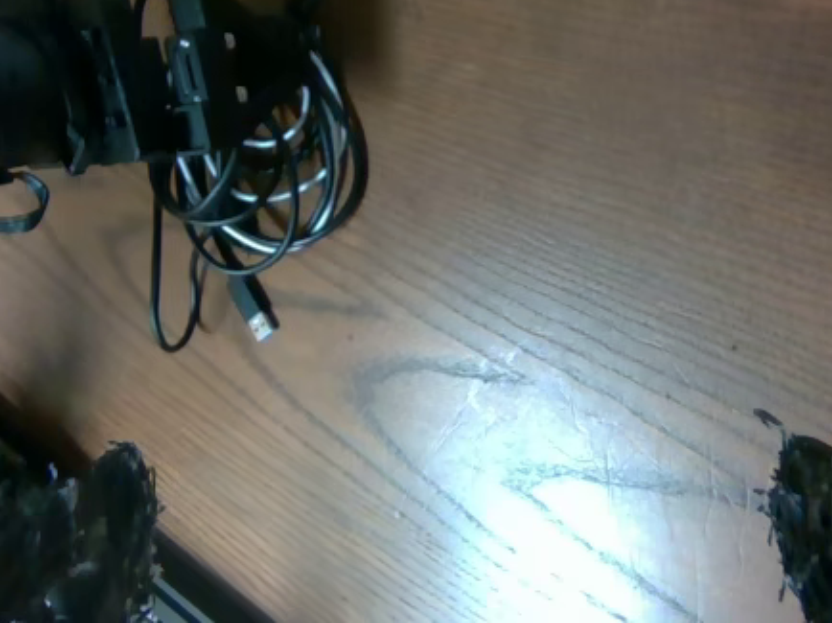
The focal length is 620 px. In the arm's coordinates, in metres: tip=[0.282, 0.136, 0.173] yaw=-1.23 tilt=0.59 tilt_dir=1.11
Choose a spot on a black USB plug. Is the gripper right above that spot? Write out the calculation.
Black USB plug: at (250, 296)
Where the gripper would land: (638, 351)
Gap right in the image ≈ -0.204 m
Gap up in the image ≈ 0.018 m
Image right, in the arm's axes = (cos(yaw), sin(yaw)) = (cos(-1.23), sin(-1.23)) = (0.334, -0.942)
Image up, in the arm's axes = (-sin(yaw), cos(yaw)) = (0.942, 0.334)
Move = gap right · image right + gap up · image up = -0.204 · (0.334, -0.942) + 0.018 · (0.942, 0.334) = (-0.051, 0.198) m
New position = tip + move = (0.282, 0.136) + (-0.051, 0.198) = (0.231, 0.334) m
Distance to move = √((-0.051)² + 0.198²) = 0.204 m
Lined up (within 0.02 m)? 0.204 ≥ 0.02, so no
